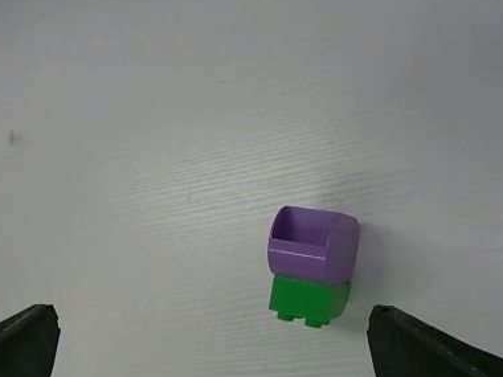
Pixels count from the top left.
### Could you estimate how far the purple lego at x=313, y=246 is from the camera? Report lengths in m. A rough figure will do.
Approximately 0.26m.

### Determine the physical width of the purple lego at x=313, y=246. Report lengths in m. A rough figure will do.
My estimate is 0.04m.

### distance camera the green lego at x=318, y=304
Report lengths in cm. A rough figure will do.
Depth: 27cm.

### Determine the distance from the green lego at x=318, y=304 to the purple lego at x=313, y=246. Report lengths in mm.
It comes to 34mm.

